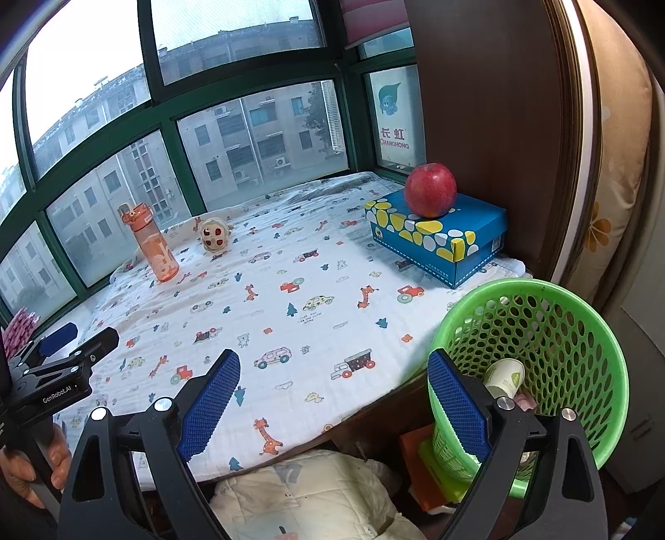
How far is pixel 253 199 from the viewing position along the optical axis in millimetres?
826

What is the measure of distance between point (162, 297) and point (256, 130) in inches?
23.63

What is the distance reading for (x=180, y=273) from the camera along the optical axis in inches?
23.30

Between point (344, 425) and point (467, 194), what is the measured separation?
0.448m

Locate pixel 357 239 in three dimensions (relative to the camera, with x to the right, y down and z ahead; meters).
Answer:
(0.055, -0.093, 0.541)

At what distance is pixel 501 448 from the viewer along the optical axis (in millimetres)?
48

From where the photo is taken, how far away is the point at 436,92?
1.171 ft

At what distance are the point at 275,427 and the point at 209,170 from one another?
2.597ft

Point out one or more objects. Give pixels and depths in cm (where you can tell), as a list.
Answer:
- white paper cup (504, 376): 30.3 cm
- green mesh basket (582, 332)
- red apple (430, 189): 33.8 cm
- blue tissue box (440, 236): 32.9 cm

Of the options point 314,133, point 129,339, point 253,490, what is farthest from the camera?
point 314,133

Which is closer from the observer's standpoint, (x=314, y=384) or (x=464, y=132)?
(x=314, y=384)

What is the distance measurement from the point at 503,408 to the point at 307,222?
640 millimetres

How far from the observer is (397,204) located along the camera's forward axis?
0.444 metres

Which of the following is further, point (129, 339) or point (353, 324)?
point (129, 339)

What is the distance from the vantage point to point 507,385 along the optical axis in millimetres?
288

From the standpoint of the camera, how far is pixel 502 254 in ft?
1.292

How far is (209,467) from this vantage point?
215mm

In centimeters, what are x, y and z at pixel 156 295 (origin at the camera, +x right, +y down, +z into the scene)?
(-44.1, 3.2, 53.3)
